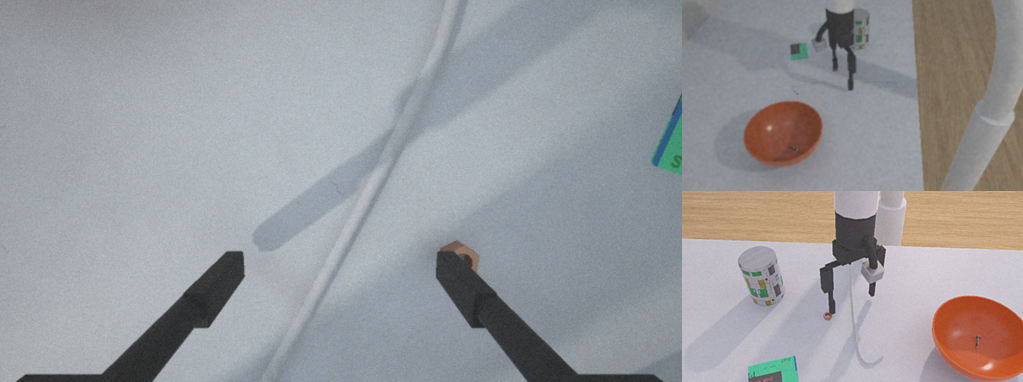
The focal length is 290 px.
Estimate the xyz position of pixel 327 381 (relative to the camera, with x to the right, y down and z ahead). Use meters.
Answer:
(-0.007, 0.103, 0.158)

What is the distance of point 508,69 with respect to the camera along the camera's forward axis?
0.439 feet

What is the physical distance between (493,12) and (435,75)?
36mm

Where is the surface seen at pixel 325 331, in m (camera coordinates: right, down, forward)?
(-0.008, 0.073, 0.153)

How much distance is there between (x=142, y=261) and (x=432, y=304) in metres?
0.15

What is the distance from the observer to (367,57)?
13.1 centimetres

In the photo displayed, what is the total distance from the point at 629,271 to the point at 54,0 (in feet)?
0.98

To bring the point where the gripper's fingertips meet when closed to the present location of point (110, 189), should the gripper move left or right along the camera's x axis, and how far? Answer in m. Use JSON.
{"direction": "left", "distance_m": 0.107}

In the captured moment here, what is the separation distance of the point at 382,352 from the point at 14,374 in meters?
0.19

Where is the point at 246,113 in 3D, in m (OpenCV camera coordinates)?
(-0.043, -0.035, 0.133)

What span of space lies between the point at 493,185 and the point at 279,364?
13.9cm

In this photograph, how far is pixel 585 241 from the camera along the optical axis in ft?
0.49

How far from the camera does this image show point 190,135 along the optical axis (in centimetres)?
13.4

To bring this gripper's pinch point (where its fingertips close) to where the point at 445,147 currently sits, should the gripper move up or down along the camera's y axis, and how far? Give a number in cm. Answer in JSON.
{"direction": "up", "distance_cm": 5.5}

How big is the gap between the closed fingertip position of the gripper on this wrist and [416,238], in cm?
4.1

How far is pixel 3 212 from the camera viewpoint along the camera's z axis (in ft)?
0.45

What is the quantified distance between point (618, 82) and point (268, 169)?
169 millimetres

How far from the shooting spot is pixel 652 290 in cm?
15.5

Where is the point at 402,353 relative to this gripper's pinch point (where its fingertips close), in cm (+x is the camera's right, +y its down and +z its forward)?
(3.3, 5.3, 2.3)

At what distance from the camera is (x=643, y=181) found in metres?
0.14

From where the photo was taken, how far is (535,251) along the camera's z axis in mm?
149

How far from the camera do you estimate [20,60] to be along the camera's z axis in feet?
0.41
